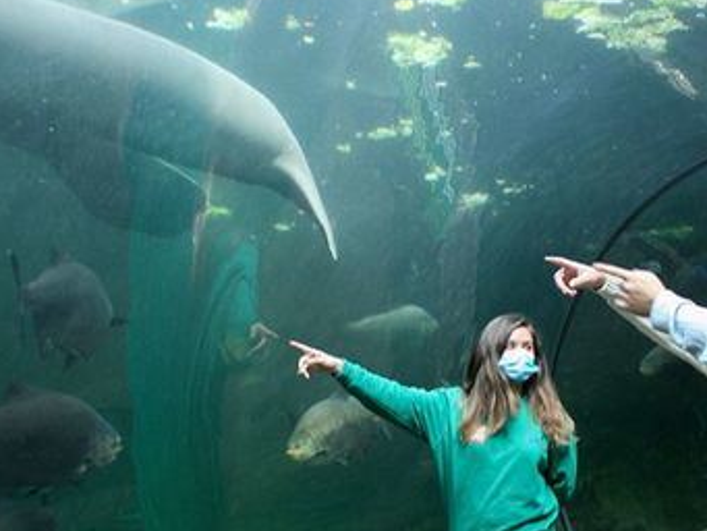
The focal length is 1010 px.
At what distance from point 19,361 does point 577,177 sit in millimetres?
5624

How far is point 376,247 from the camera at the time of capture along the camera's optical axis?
29.5 feet

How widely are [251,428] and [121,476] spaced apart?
1401mm

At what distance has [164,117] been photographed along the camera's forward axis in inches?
266

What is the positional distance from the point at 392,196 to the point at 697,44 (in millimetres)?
2783

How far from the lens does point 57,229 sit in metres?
6.90

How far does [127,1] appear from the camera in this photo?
688 cm

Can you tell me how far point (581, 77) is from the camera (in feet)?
28.3

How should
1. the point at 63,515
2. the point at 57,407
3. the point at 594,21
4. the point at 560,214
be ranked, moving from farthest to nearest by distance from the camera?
the point at 560,214, the point at 594,21, the point at 63,515, the point at 57,407

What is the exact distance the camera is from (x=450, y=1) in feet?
26.4

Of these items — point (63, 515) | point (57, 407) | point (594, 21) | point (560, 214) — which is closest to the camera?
point (57, 407)

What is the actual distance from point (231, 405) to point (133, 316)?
42.9 inches

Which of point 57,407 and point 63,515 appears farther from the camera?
point 63,515

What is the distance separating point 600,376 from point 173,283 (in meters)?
5.93

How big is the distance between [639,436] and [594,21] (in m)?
6.31

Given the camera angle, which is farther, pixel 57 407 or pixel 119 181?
pixel 119 181

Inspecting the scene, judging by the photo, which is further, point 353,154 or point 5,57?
point 353,154

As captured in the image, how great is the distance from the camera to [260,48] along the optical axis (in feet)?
25.5

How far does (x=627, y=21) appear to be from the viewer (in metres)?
7.64

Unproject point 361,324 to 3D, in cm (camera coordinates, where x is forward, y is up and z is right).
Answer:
(899, -53, 7)

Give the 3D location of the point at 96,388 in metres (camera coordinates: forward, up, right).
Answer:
(6.74, -0.83, -1.74)

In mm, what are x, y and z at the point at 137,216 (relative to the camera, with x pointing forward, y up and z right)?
(7122, 342, -1525)

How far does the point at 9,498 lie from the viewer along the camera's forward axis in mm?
5161
